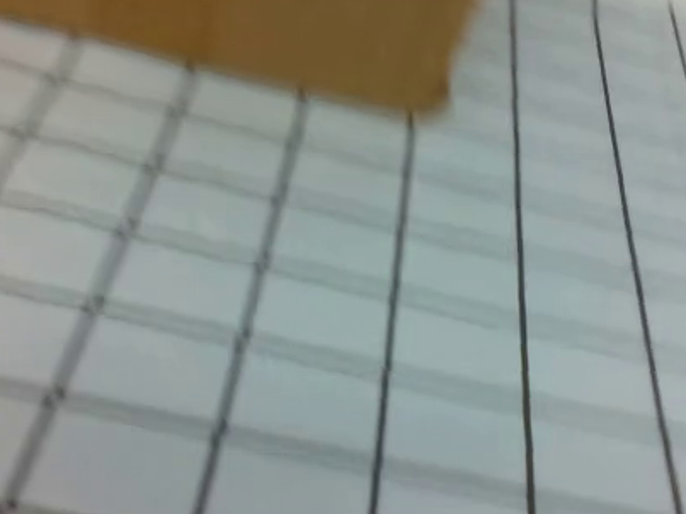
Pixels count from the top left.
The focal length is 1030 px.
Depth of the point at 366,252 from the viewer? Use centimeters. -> 38.6 centimetres.
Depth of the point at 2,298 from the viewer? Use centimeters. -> 32.6 centimetres.
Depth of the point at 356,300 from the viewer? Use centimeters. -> 36.5 centimetres.
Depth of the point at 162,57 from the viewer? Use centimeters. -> 44.4 centimetres.
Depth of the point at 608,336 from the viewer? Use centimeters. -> 38.3 centimetres.
